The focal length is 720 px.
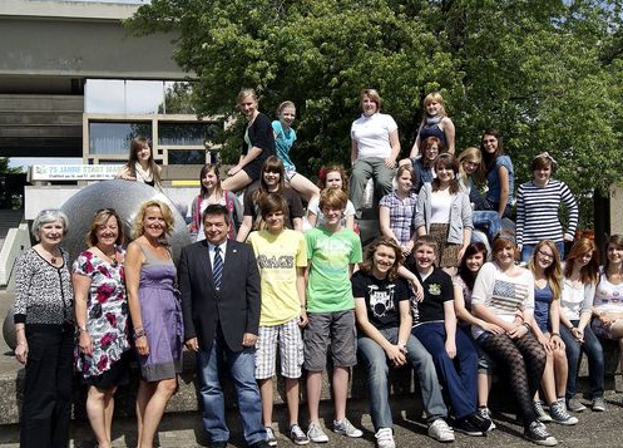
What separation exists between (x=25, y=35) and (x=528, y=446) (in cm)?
3561

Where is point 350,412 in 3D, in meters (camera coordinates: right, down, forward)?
(0.32, 1.57, 5.97)

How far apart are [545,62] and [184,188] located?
16714 mm

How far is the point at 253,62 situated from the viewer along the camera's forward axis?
1822cm

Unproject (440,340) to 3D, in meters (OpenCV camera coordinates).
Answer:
(1.05, 0.95, 5.85)

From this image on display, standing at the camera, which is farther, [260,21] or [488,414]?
[260,21]

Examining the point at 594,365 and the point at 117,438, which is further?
the point at 594,365

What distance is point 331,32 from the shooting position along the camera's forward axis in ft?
56.4

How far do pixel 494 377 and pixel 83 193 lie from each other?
12.8 ft

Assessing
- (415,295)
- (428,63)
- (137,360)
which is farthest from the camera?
(428,63)

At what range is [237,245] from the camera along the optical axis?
5.25 meters

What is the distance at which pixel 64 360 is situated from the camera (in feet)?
15.7

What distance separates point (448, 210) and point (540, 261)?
1.02m

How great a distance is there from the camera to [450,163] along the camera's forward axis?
7029 mm

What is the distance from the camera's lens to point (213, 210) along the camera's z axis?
5.29 m

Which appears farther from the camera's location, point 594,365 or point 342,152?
point 342,152

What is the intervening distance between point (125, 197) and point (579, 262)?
167 inches

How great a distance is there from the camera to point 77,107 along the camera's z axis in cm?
3840

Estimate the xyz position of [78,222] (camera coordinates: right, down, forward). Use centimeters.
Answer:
(-195, -1, 597)

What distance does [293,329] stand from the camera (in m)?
5.44

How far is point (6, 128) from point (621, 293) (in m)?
40.2

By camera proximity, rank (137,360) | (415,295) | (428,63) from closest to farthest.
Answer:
(137,360) → (415,295) → (428,63)

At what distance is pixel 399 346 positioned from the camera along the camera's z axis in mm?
5685
